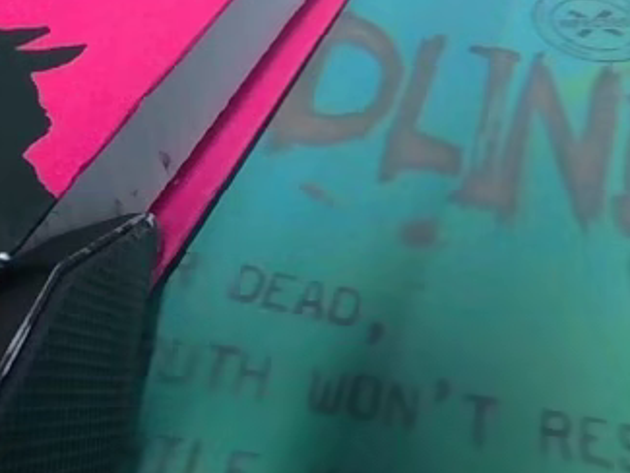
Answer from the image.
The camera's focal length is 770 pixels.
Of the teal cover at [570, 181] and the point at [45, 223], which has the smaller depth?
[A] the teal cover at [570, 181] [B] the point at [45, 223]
B
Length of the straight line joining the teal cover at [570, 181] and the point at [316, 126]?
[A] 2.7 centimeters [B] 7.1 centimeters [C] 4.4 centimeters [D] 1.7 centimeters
C
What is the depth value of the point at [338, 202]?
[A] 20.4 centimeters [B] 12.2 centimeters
B
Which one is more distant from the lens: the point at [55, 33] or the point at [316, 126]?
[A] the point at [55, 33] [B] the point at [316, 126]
B
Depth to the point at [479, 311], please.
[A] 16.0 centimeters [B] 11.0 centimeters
B
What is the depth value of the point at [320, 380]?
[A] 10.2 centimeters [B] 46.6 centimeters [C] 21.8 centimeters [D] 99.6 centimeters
A
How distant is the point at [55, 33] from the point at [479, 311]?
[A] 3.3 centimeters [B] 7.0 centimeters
B
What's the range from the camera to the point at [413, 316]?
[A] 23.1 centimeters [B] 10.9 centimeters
B
